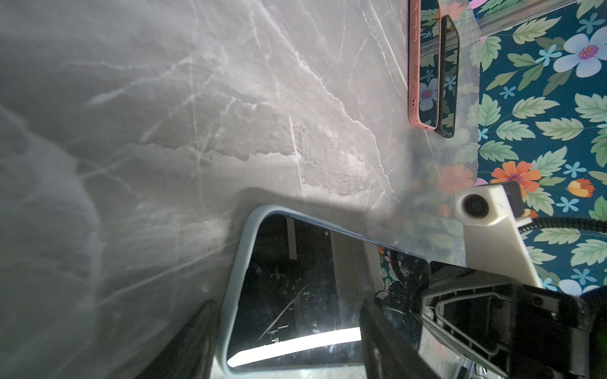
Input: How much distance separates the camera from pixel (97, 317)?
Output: 7.1 centimeters
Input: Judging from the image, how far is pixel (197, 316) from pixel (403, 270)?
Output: 16.1 centimeters
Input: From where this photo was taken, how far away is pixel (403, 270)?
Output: 17.6 centimeters
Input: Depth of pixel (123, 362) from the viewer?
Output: 7.6 centimeters
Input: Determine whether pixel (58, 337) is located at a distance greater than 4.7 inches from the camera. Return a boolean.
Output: false
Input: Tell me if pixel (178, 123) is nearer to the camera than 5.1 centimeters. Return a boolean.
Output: false
